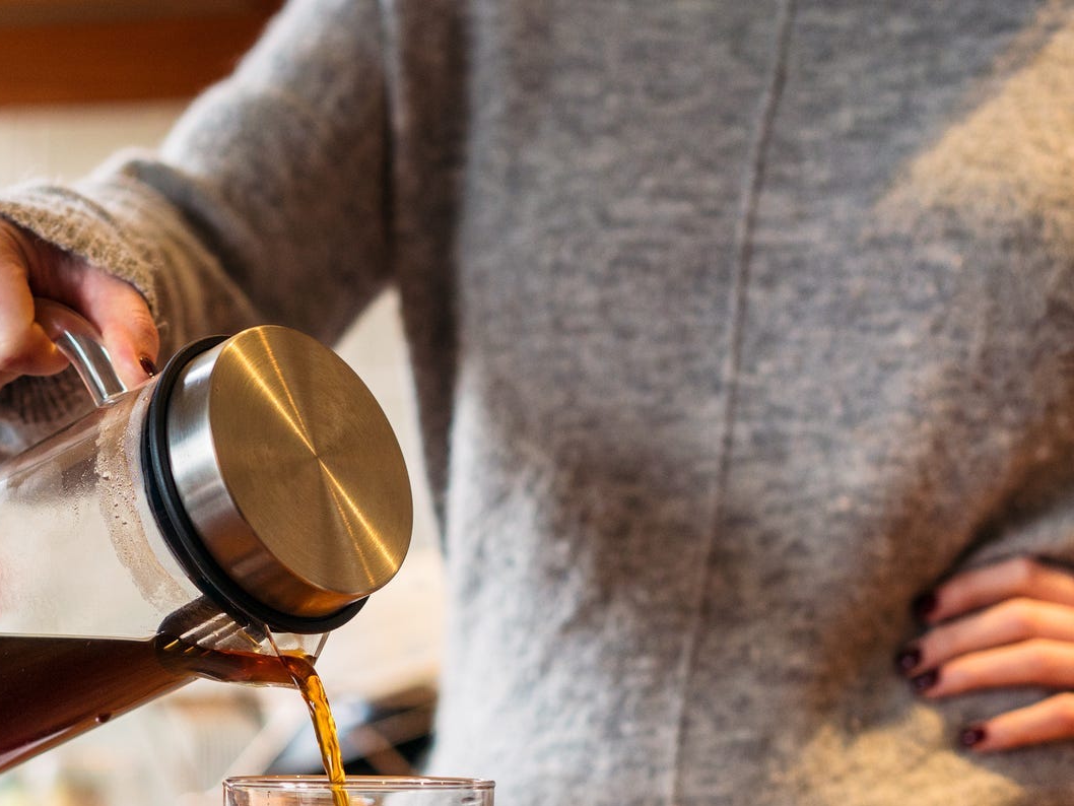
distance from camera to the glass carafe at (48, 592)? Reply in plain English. As far as I can tell, the glass carafe at (48, 592) is 95.3 cm from the camera.
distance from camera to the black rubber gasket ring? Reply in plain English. As far as I can tell, the black rubber gasket ring is 90.5 cm from the camera.
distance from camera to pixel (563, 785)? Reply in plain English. As far as I can tell, pixel (563, 785) is 129.4 cm from the camera.
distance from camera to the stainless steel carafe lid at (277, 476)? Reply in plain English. As far as I can tell, the stainless steel carafe lid at (277, 476) is 91.0 cm from the camera.
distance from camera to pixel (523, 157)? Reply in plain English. As far as I can tell, pixel (523, 157) is 134.7 cm from the camera.
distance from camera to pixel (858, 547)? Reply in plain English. As far as I can tell, pixel (858, 547) is 127.1 cm from the camera.
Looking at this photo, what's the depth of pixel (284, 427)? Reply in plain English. From where the picture was taken, pixel (284, 427) is about 91.9 cm away.
